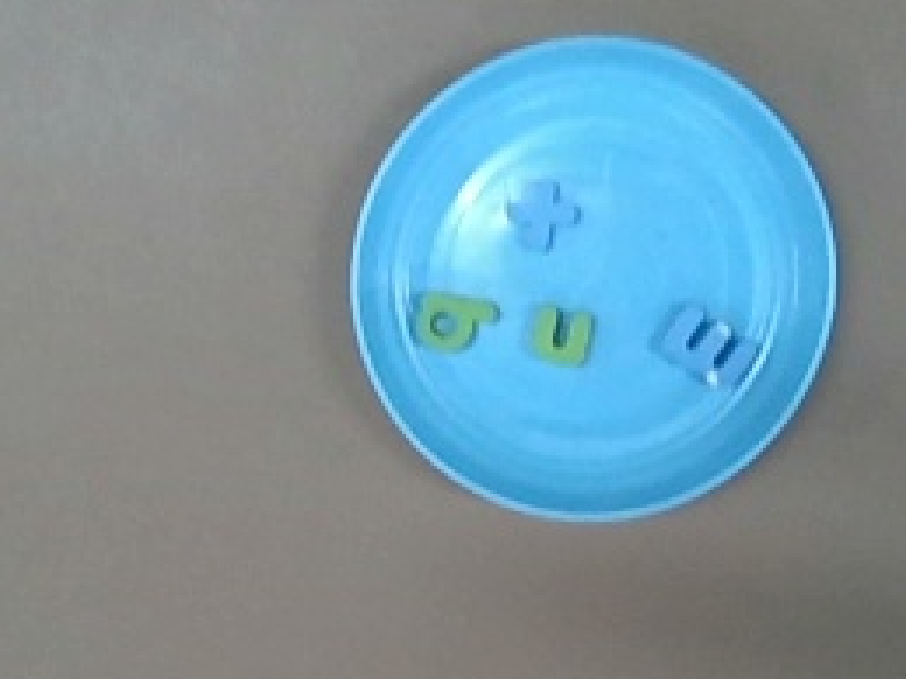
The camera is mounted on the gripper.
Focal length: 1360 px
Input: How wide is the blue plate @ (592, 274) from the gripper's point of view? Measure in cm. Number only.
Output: 20.0
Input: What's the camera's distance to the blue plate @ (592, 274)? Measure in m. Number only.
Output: 0.582
